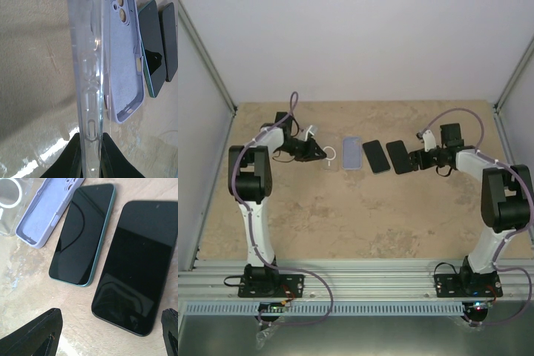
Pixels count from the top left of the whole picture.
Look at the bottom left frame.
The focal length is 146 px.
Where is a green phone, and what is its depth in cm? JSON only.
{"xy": [83, 234], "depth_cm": 19.6}
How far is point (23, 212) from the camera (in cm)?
27.9
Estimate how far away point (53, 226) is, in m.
0.230
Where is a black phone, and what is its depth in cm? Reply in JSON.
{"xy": [140, 267], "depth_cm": 15.5}
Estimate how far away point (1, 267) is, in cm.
25.9
